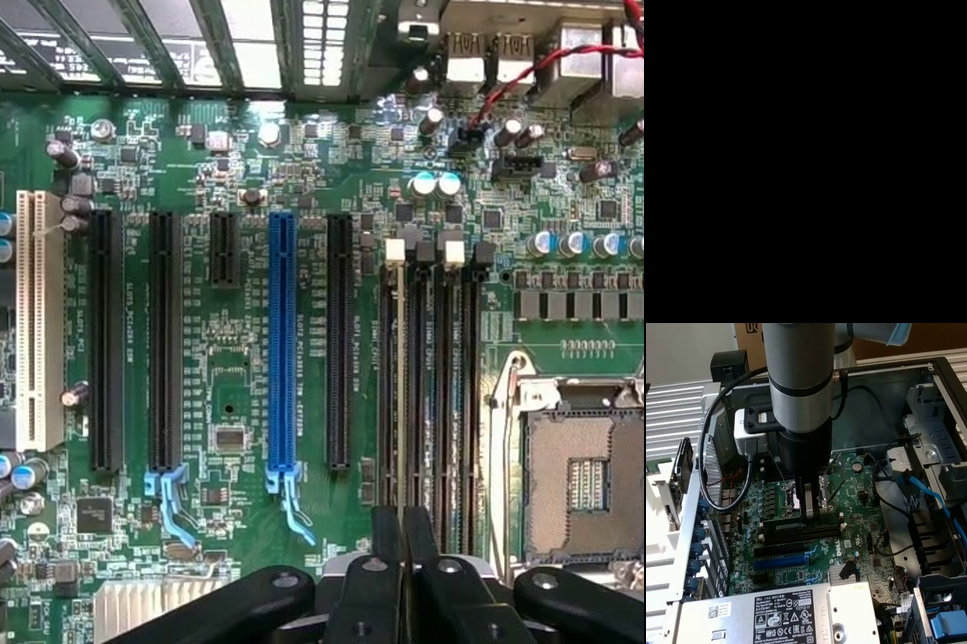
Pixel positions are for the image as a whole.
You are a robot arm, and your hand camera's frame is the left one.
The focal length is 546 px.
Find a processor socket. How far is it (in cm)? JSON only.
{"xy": [590, 478], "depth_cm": 20.9}
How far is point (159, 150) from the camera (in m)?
0.196
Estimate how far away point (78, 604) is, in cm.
19.4
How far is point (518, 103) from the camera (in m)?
0.206
